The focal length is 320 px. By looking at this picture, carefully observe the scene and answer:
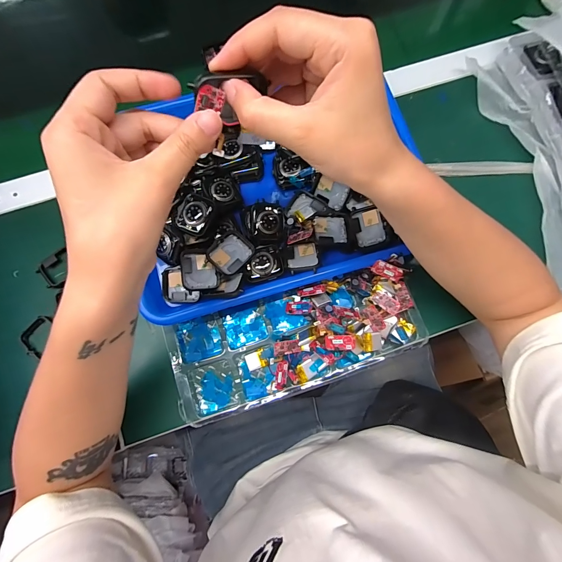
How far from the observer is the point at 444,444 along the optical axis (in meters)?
0.322

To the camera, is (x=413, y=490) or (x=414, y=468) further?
(x=414, y=468)

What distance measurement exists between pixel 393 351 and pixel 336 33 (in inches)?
10.85

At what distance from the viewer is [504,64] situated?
15.50 inches

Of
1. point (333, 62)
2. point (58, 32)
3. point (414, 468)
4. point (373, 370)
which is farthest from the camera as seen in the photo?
point (58, 32)

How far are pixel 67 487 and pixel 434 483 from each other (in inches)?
11.12

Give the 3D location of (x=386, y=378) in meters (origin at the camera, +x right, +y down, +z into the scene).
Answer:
(0.175, 0.161, 0.521)

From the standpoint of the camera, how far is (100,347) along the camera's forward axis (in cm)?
19.1

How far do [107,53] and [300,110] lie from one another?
1.082 metres

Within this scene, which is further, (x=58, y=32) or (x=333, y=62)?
(x=58, y=32)

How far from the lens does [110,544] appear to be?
21.3 cm

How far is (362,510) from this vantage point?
0.850 ft

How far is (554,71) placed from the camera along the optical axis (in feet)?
1.187

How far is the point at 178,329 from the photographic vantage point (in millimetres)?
338

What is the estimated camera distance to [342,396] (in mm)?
521

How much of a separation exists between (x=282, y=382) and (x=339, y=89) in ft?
0.833

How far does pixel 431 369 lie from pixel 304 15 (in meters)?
0.525

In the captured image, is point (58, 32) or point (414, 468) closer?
point (414, 468)

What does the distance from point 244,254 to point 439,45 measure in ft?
3.106

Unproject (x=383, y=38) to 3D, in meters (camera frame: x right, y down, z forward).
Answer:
(0.303, -0.713, 0.927)

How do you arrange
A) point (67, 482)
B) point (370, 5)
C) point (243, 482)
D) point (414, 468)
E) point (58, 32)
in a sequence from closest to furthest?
point (67, 482), point (414, 468), point (243, 482), point (58, 32), point (370, 5)

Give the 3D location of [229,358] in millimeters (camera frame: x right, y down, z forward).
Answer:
(-53, 79, 322)

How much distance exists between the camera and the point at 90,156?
0.500 feet
